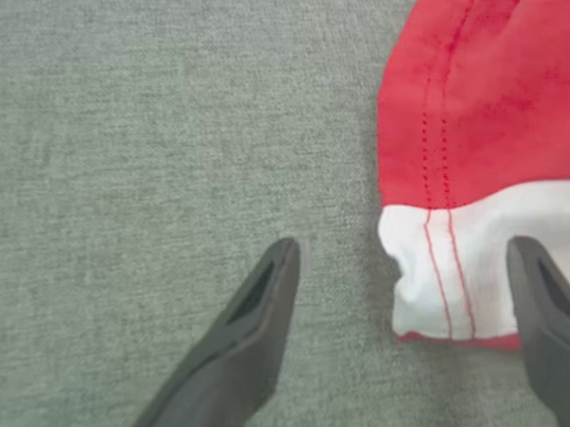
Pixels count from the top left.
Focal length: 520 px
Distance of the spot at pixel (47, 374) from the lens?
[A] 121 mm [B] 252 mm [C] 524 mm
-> [A]
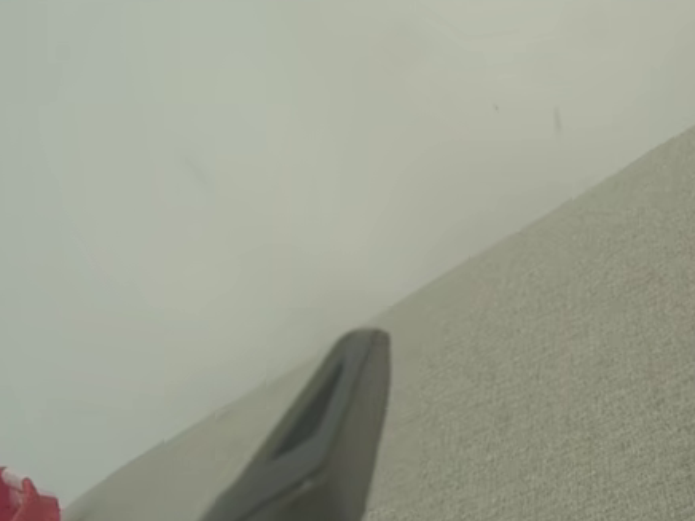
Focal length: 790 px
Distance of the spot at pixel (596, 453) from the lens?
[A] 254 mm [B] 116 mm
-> [A]
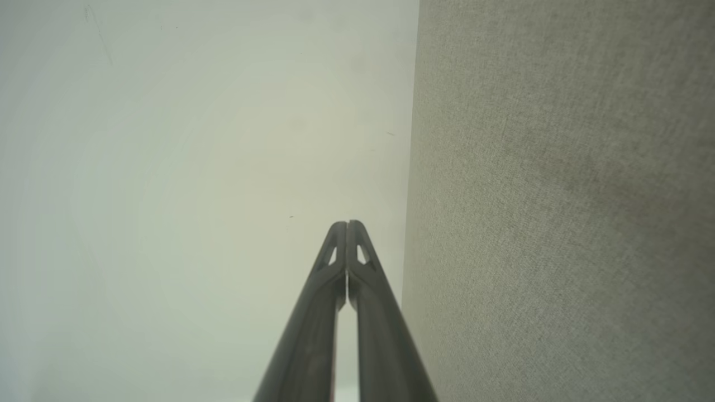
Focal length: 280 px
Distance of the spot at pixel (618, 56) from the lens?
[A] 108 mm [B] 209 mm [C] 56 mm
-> [A]
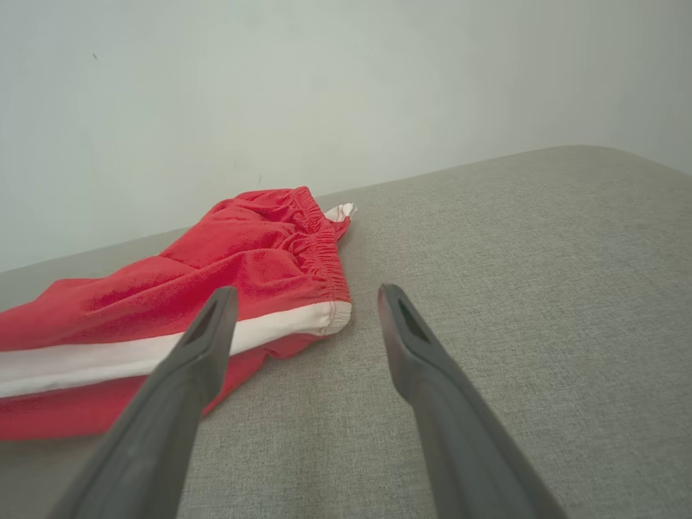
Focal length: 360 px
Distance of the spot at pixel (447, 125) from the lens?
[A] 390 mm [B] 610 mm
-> [B]
